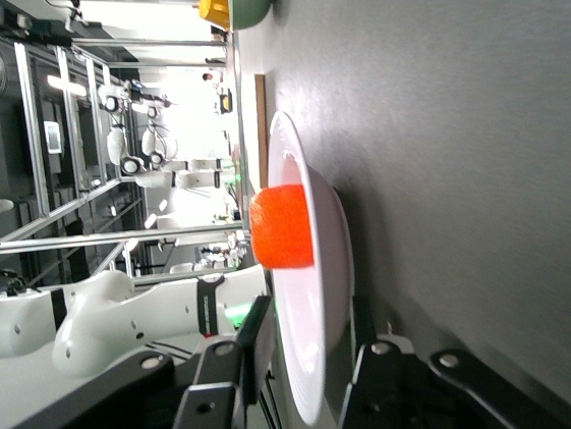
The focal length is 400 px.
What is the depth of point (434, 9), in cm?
14.3
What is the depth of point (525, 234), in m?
0.106
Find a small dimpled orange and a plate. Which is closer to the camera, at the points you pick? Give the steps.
Small dimpled orange: at (281, 237), depth ≈ 25.8 cm
Plate: at (306, 317), depth ≈ 32.1 cm
Depths: 25.8 < 32.1
Closer: small dimpled orange
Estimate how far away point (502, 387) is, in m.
0.099
